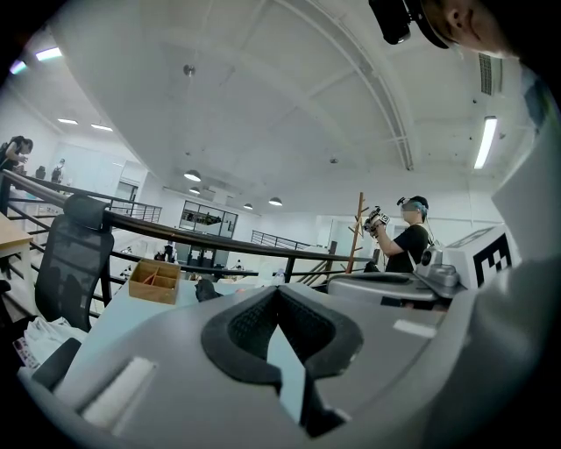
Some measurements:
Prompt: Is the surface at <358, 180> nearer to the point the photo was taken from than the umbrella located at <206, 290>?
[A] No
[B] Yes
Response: A

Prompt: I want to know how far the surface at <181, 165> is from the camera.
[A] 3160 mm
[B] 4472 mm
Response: B

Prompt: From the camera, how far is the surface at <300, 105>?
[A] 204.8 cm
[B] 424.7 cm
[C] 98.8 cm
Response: A

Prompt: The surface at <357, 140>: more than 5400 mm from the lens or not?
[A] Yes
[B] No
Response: B

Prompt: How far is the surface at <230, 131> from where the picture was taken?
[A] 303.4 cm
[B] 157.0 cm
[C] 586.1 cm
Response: A

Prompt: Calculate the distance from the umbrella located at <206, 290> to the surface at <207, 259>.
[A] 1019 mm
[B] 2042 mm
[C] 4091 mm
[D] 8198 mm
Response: D

